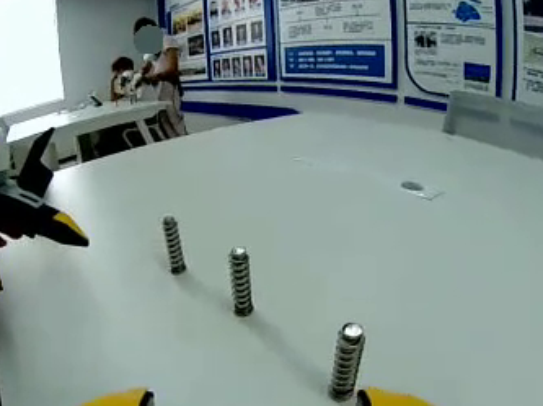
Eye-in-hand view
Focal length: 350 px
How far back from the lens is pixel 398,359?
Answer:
8.5 inches.
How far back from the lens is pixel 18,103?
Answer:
128.9 inches.
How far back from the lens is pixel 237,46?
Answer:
129.8 inches.
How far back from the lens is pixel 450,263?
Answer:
12.9 inches.
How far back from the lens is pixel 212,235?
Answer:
15.7 inches.
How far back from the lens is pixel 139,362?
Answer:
8.6 inches.
